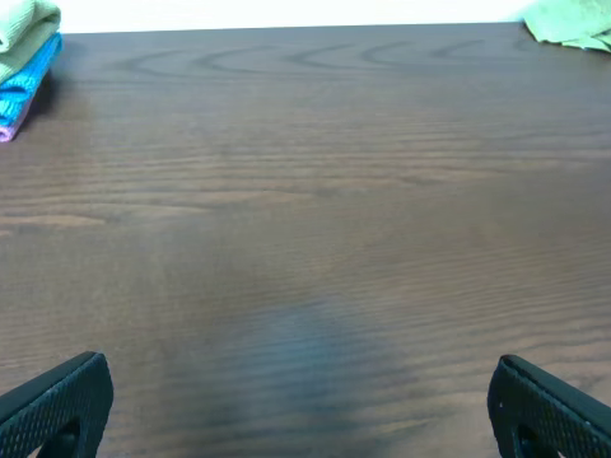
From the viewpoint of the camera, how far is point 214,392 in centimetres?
22.1

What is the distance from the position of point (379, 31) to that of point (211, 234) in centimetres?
44.4

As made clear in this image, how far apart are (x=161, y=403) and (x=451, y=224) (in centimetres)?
23.9

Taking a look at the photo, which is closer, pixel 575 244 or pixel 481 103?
pixel 575 244

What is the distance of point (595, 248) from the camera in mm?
318

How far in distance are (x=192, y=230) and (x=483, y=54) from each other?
18.80 inches

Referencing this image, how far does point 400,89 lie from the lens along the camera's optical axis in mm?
472

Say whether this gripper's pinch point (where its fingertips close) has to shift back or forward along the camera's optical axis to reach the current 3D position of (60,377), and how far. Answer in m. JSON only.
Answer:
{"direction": "back", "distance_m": 0.018}

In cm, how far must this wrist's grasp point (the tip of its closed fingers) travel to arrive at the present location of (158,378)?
15.8

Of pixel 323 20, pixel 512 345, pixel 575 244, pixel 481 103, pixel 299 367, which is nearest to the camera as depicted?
pixel 299 367

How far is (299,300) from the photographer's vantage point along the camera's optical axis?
0.870ft

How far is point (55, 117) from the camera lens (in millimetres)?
386

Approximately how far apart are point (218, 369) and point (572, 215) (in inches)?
12.00

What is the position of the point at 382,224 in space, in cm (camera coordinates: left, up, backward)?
(-5.9, 0.3, -31.9)

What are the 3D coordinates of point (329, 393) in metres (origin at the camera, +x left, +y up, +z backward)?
(-0.013, -0.090, -0.225)

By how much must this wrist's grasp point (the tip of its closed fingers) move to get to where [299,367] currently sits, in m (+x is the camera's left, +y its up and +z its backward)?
(0.001, -0.045, -0.139)

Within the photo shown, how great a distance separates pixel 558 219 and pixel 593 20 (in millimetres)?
440

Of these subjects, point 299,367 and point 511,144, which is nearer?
point 299,367

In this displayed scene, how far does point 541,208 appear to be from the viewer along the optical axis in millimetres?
346

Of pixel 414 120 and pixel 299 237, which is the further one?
pixel 414 120

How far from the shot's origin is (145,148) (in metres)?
0.363

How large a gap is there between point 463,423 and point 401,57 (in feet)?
1.482

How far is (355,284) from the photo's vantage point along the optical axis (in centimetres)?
27.8

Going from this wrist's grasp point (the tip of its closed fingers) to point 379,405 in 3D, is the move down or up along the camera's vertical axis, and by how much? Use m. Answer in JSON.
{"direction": "down", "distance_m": 0.061}

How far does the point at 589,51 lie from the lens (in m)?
0.593

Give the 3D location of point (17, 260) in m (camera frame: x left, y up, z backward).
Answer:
(0.193, -0.021, -0.270)

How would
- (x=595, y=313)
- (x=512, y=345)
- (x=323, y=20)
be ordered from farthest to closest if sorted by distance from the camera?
(x=323, y=20), (x=595, y=313), (x=512, y=345)
